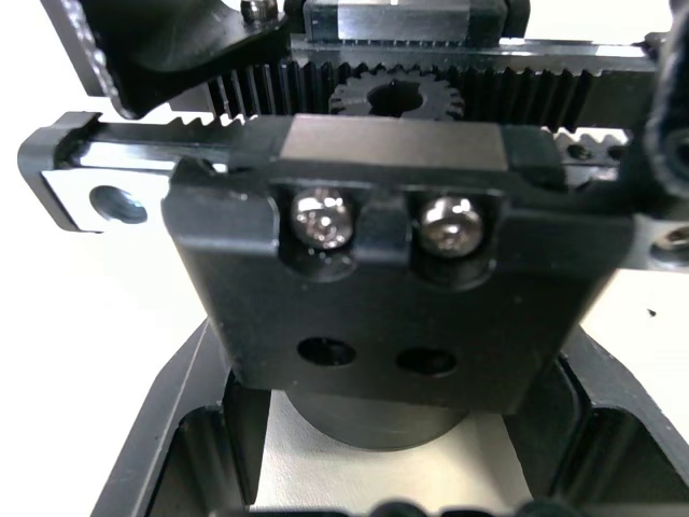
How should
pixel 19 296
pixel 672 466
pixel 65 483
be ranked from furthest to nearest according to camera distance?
pixel 19 296 > pixel 65 483 > pixel 672 466

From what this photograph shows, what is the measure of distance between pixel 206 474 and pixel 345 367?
2.8 cm

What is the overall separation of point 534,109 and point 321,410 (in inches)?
2.43

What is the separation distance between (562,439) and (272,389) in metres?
0.04

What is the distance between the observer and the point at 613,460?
0.193 feet

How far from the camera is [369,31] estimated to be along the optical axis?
0.207ft

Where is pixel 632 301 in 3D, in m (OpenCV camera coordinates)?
(0.071, 0.011, 0.102)

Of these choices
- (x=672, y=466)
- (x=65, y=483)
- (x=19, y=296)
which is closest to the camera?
(x=672, y=466)

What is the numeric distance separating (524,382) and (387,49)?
5.1cm

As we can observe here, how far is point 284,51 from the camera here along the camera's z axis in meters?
0.06

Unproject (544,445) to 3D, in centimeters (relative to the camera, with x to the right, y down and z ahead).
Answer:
(3.2, 3.0, 6.6)

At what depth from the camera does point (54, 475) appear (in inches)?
3.28

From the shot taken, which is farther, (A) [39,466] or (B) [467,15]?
(A) [39,466]

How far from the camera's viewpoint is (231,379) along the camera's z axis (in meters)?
0.06

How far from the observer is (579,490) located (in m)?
0.06

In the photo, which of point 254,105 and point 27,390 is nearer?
point 254,105

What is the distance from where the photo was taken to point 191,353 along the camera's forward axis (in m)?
0.07

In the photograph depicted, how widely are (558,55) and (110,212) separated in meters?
0.07

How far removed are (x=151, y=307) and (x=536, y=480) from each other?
9.3 centimetres

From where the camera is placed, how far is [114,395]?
0.09 metres

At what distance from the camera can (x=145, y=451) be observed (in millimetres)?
55

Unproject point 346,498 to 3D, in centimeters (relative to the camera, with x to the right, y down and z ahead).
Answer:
(0.0, 4.6, 8.0)

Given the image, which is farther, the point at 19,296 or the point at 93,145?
the point at 19,296
